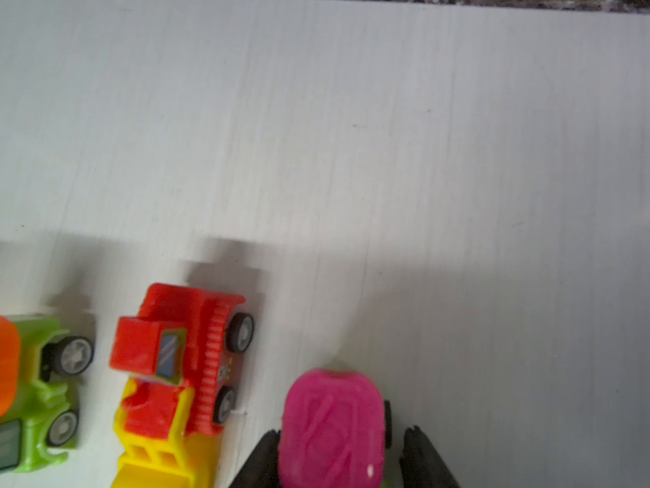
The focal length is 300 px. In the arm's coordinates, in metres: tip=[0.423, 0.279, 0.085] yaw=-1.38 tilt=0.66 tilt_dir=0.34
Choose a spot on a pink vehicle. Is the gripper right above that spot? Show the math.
Pink vehicle: pixel (335, 429)
Where the gripper would land: (340, 442)
Offset right in the image ≈ 0.002 m
Offset up in the image ≈ 0.011 m
Image right, in the arm's axes = (cos(yaw), sin(yaw)) = (cos(-1.38), sin(-1.38)) = (0.190, -0.982)
Image up, in the arm's axes = (-sin(yaw), cos(yaw)) = (0.982, 0.190)
Move = offset right × image right + offset up × image up = 0.002 × (0.190, -0.982) + 0.011 × (0.982, 0.190) = (0.011, 0.000) m
New position = tip + move = (0.423, 0.279) + (0.011, 0.000) = (0.434, 0.279) m
Length of the move = √(0.011² + 0.000²) = 0.011 m
Lined up (within 0.02 m)? 0.011 < 0.02, so yes
